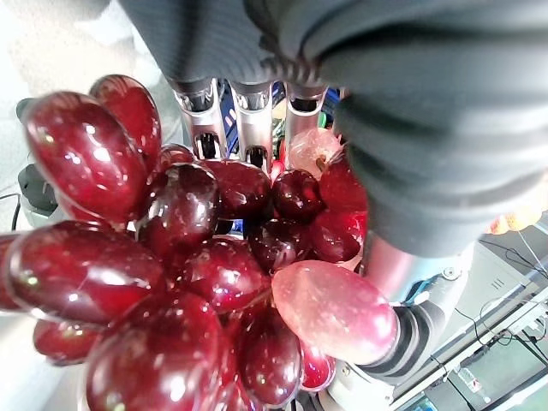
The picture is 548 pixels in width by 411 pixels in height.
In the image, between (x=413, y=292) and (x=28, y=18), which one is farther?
(x=28, y=18)

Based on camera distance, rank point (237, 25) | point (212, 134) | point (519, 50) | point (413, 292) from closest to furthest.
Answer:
point (519, 50), point (237, 25), point (413, 292), point (212, 134)

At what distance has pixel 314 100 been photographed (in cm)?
12.8

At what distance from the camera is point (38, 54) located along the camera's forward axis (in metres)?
0.56

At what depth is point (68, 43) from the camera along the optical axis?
0.57 m

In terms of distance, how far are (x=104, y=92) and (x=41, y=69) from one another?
74.1cm

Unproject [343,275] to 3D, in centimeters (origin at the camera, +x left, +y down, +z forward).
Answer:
(-2.0, 1.6, 8.3)

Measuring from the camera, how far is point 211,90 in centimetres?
11.5

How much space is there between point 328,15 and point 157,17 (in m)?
0.04

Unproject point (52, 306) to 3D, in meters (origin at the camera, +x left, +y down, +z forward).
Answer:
(0.054, 0.020, 0.064)

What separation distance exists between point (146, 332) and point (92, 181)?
42 millimetres

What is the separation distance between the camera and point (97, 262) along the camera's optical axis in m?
0.07

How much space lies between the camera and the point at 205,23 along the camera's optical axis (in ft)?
0.21

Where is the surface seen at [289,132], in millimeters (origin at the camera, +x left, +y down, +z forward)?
(-6, -51, 150)

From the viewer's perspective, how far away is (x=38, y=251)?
6.2cm

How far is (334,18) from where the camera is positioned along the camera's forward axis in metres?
0.04

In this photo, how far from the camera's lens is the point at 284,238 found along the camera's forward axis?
89 mm

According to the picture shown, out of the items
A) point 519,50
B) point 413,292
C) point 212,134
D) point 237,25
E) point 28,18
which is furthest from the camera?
point 28,18

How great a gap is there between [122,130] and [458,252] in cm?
9.7

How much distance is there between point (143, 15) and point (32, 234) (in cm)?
5.8

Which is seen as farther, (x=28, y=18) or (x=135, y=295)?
(x=28, y=18)

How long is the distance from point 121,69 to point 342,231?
2.572ft

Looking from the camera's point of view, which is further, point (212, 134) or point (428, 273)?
point (212, 134)
